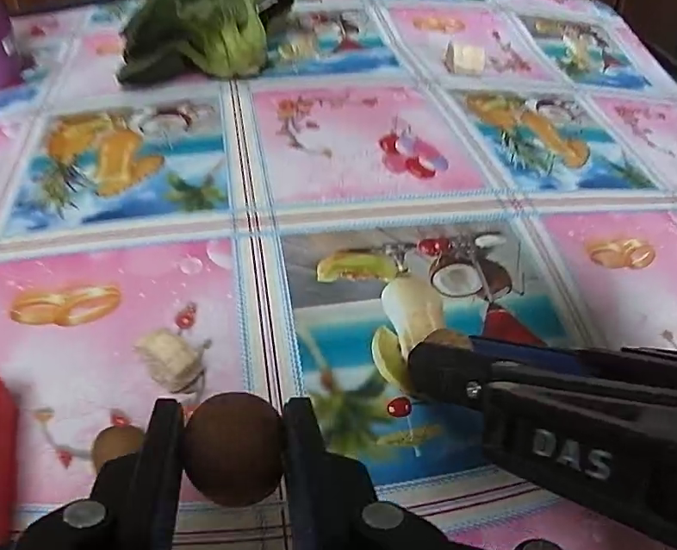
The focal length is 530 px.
farther from camera: point (619, 434) or point (236, 521)? Reply in plain English.
Point (236, 521) is further.
How far does the camera sit from point (649, 275)? Reply in plain English.
I'd estimate 10.4 inches.
how about point (294, 15), is it farther than 8.6 inches from the camera
True or false?
True.
How far away does point (636, 542) sit from the point where this was shot? Reply in plain English.
That's 6.4 inches.
Can you tell how far point (42, 109) is from the camera? Reply in plain English.
Its depth is about 13.2 inches.
